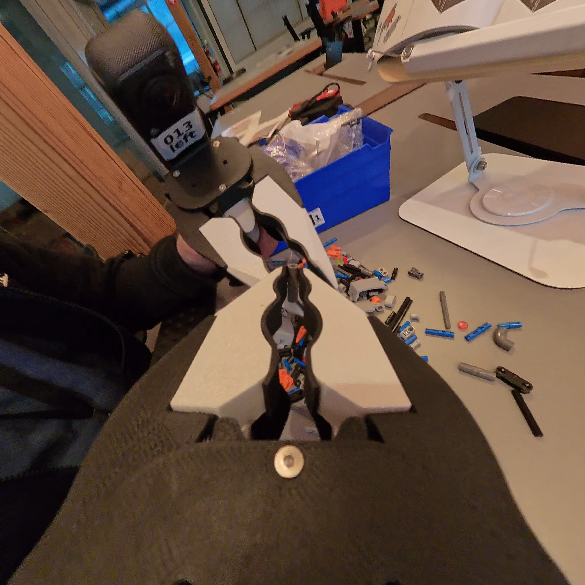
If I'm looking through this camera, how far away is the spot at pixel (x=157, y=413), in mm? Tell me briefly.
Somewhere near 62 mm.
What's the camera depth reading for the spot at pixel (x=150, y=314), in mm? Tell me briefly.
About 395 mm.
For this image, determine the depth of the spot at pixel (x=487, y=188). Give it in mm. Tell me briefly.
316 mm.
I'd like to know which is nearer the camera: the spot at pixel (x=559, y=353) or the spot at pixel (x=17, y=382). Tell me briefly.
That's the spot at pixel (x=559, y=353).
